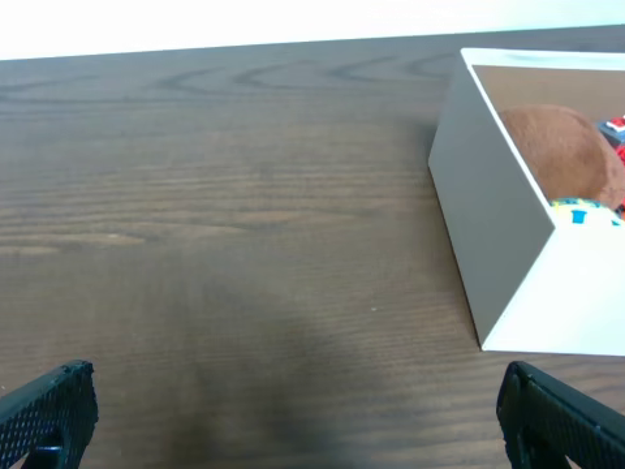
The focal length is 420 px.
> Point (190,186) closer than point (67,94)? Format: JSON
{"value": true}
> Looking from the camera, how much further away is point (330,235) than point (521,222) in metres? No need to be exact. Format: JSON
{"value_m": 0.11}
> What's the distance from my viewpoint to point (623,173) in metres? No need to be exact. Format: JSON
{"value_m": 0.27}
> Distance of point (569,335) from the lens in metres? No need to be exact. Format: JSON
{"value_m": 0.24}
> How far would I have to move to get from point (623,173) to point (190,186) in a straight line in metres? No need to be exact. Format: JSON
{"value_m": 0.30}
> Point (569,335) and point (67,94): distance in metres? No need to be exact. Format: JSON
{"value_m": 0.51}
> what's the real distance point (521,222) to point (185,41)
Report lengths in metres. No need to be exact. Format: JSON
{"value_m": 0.49}
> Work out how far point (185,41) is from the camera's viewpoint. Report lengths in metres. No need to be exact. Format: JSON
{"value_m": 0.54}
